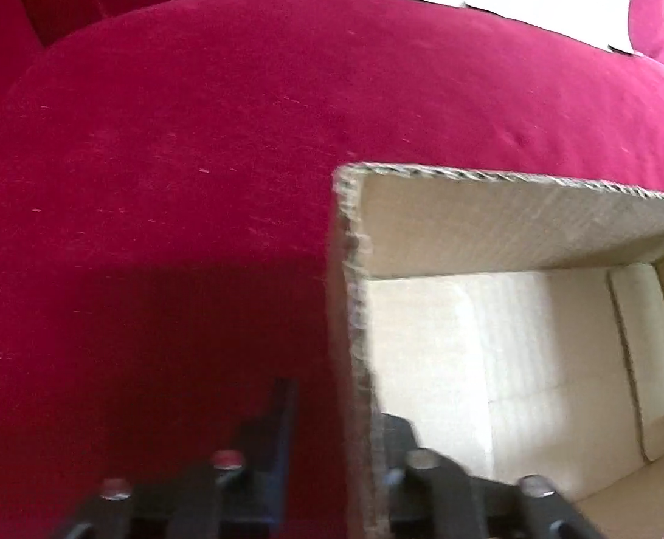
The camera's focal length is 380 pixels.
The range from the camera to the box located at x=529, y=231 is 11.9 cm.
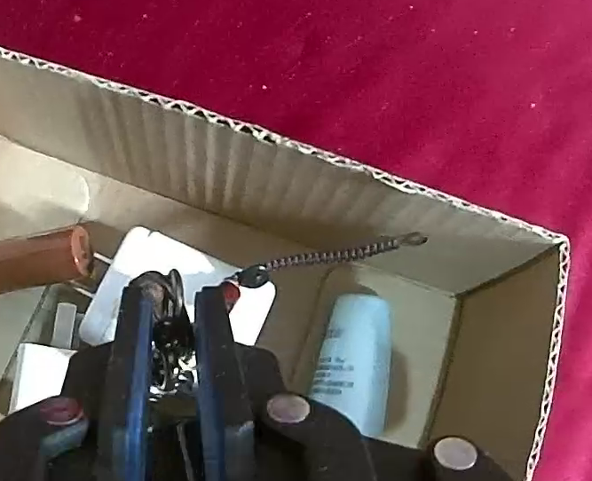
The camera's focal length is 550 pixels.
The range from the camera to the spot at pixel x=99, y=471 is 6.8 cm.
